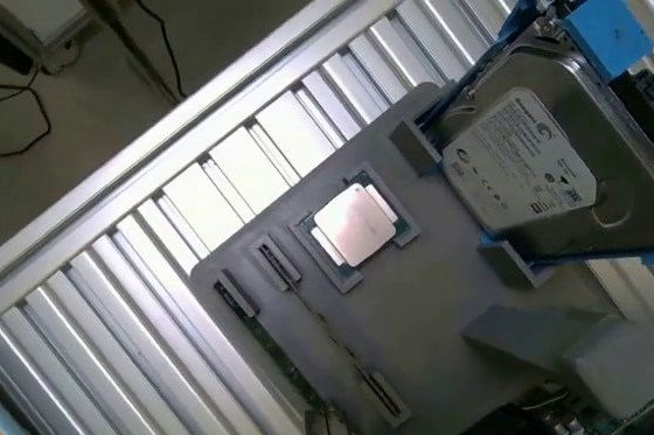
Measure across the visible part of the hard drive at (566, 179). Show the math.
True size: about 10.1 cm
Endpoints: (480, 75), (627, 253)
Apparent size = sqrt((627 - 480)^2 + (253 - 75)^2) = 231 px
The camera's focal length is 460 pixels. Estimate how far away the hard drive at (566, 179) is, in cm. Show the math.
Depth = focal length * true size / apparent size = 460 * 10.1 / 231 = 20.1 cm
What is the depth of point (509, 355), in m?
0.235
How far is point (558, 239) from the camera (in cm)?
23.4
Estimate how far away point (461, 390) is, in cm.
30.5
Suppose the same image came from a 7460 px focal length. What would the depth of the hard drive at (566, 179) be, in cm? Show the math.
Depth = focal length * true size / apparent size = 7460 * 10.1 / 231 = 326.2 cm
